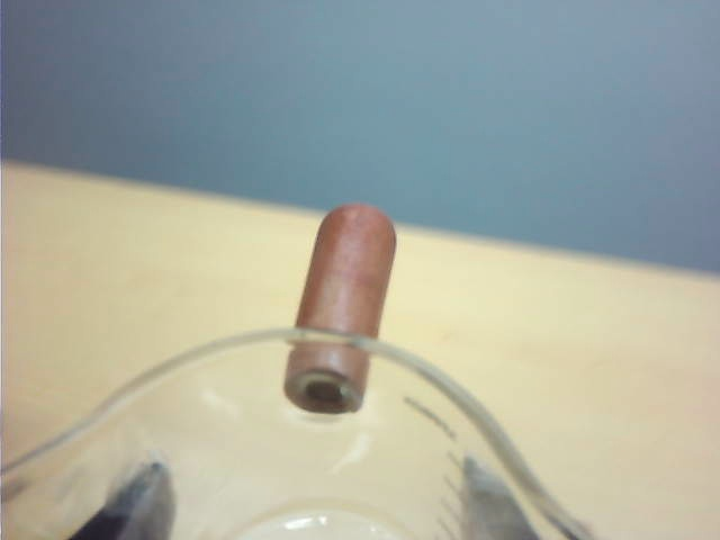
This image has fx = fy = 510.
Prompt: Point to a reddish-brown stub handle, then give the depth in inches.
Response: (343, 293), 4 inches

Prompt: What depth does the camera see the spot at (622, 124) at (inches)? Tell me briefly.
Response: Maybe 20 inches.

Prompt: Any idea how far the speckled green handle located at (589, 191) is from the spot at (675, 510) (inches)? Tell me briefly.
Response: I can't see the speckled green handle here.

